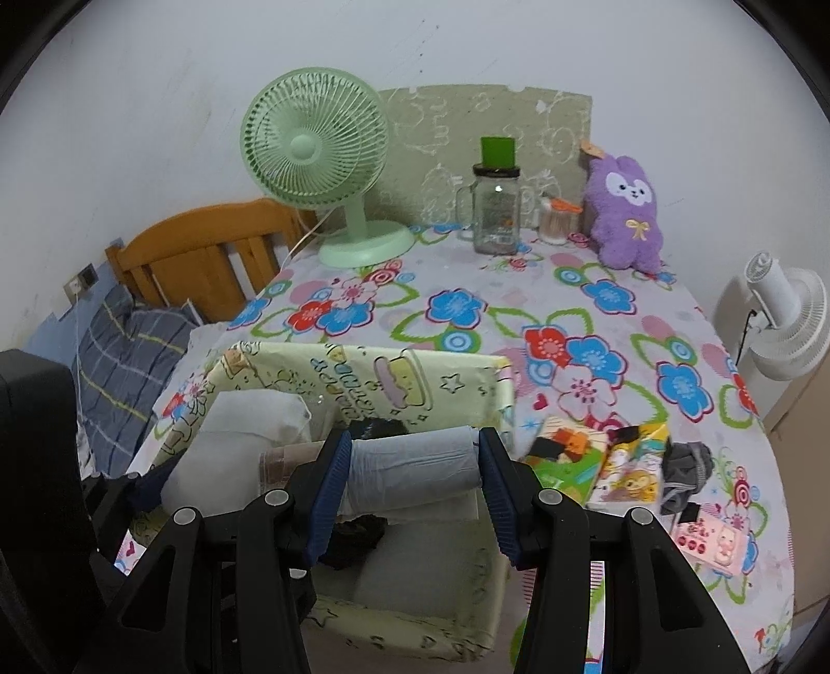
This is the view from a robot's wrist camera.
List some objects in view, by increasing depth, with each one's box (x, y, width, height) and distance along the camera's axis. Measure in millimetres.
- green snack bag: [521, 416, 87, 89]; 197 mm
- green fan: [241, 68, 173, 200]; 317 mm
- purple plush toy: [583, 142, 80, 132]; 390 mm
- glass mason jar: [455, 164, 66, 91]; 425 mm
- wooden chair: [106, 199, 210, 123]; 728 mm

